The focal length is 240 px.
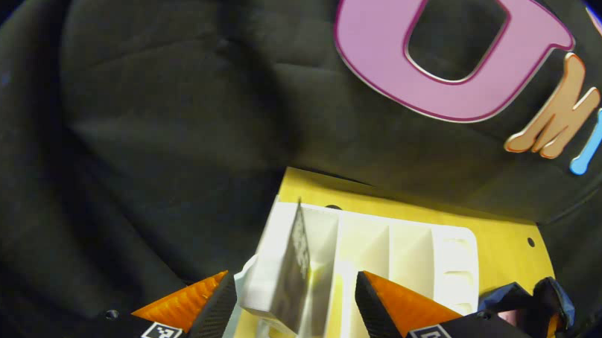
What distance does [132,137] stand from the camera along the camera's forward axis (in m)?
0.32

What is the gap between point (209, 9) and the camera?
0.23 metres

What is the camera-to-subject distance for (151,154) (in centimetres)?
36.5

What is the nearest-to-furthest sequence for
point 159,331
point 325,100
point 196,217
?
point 159,331
point 325,100
point 196,217

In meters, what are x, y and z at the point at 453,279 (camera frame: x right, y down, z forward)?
(0.241, 0.196, 0.281)

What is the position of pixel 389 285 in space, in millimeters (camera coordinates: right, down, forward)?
(52, 77, 117)

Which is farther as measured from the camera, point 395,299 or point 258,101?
point 258,101

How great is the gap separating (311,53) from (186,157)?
0.30 m

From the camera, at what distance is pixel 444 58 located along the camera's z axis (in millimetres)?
233

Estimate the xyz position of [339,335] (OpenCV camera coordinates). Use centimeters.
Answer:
(7.2, 35.1, 33.7)

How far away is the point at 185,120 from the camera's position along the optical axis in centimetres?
36.4

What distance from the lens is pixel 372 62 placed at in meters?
0.26

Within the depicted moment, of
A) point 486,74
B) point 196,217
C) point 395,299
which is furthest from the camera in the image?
point 196,217

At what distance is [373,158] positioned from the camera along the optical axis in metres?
0.43

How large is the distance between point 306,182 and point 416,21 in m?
0.45

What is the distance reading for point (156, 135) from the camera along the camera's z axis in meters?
0.35

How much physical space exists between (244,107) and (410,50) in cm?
26.5

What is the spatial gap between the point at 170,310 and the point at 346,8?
1.108ft

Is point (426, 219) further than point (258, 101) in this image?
Yes

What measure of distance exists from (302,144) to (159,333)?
39.9cm

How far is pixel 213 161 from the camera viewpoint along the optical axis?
0.45m

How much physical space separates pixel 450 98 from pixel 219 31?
327 mm

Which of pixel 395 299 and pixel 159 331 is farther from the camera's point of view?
pixel 395 299
